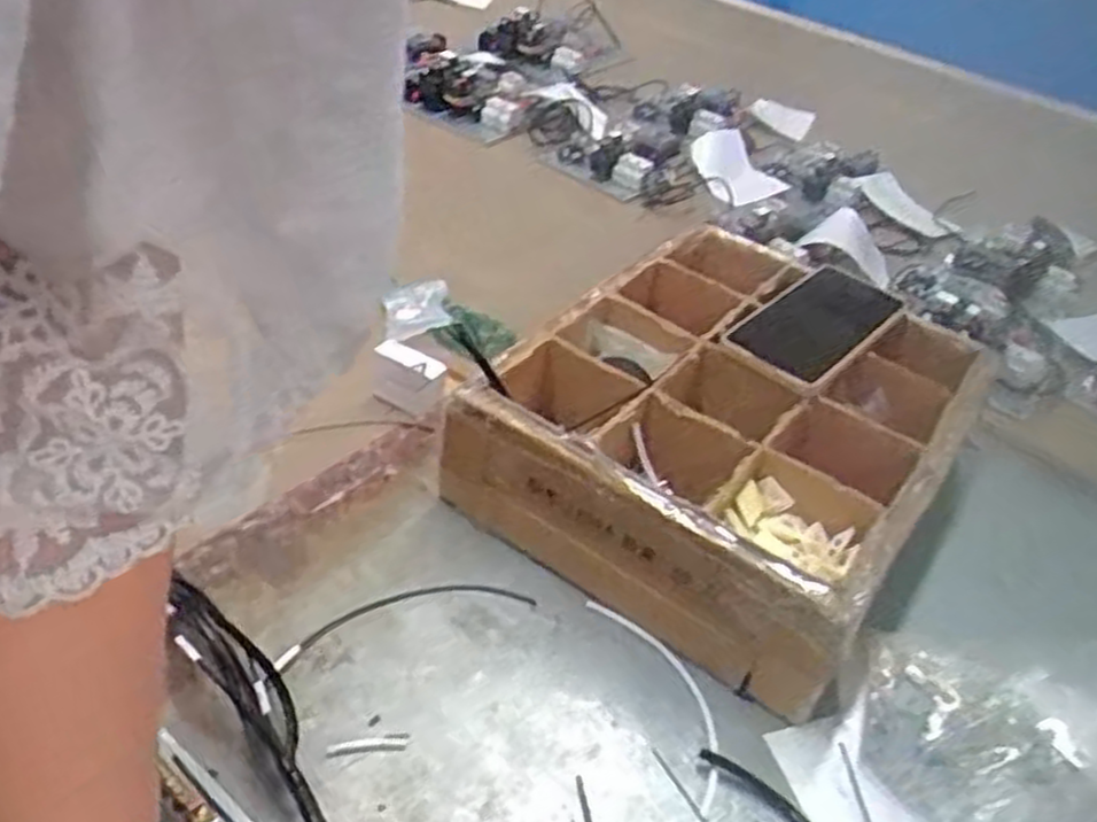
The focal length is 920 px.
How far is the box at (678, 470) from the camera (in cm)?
67.8
